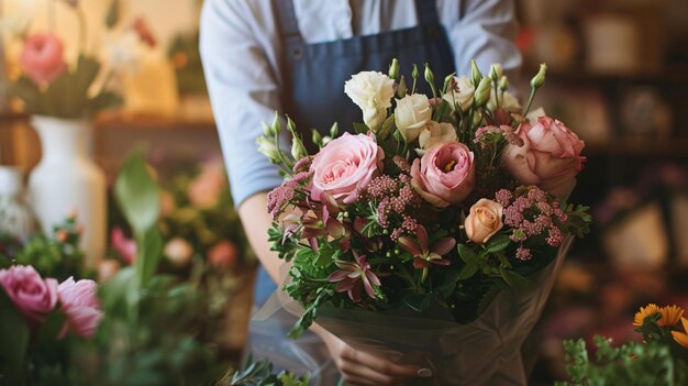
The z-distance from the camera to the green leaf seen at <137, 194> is 4.2 feet.
